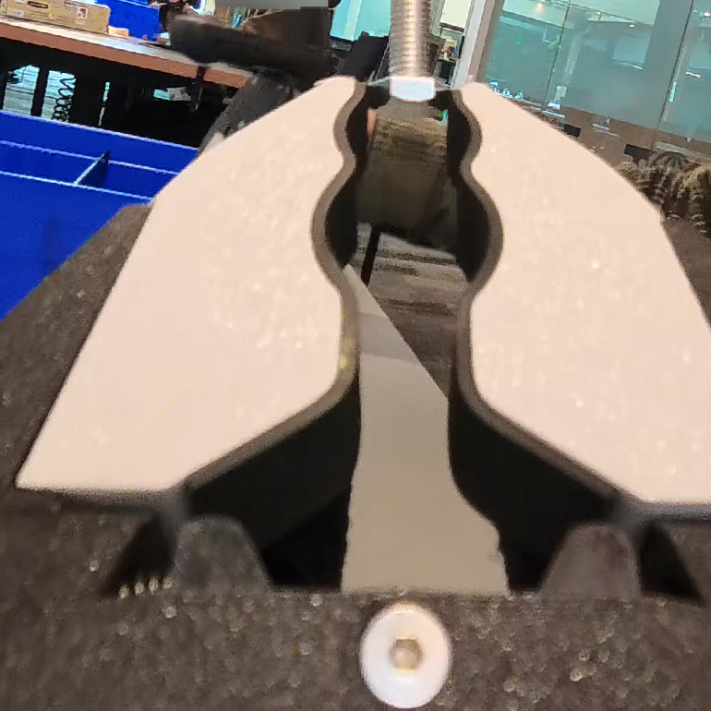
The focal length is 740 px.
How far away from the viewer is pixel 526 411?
73 millimetres

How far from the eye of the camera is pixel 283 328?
0.081 meters

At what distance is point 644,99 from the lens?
3.552 meters

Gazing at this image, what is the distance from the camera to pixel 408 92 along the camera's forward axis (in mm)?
122

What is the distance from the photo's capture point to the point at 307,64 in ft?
1.701

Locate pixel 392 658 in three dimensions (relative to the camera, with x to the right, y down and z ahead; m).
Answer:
(0.003, 0.019, 0.059)

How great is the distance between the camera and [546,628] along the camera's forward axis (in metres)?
0.057

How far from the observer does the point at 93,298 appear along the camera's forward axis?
0.278 feet

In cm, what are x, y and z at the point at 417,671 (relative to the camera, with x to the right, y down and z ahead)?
(0.5, 2.1, 6.0)

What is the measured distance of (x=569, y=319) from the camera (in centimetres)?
8.0

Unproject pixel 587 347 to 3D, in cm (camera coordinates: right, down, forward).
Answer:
(2.4, -0.2, 7.8)

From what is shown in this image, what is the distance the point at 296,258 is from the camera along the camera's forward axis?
0.288 ft
